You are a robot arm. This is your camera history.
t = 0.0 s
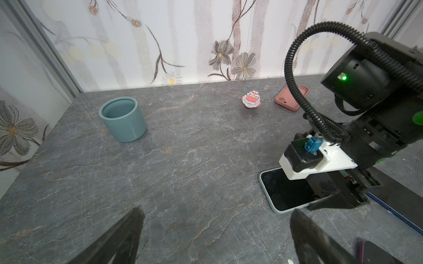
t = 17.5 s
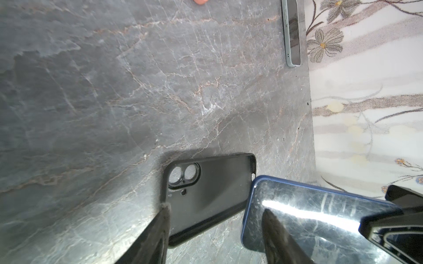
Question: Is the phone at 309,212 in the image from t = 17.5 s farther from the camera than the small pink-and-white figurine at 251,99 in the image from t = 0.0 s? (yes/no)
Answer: No.

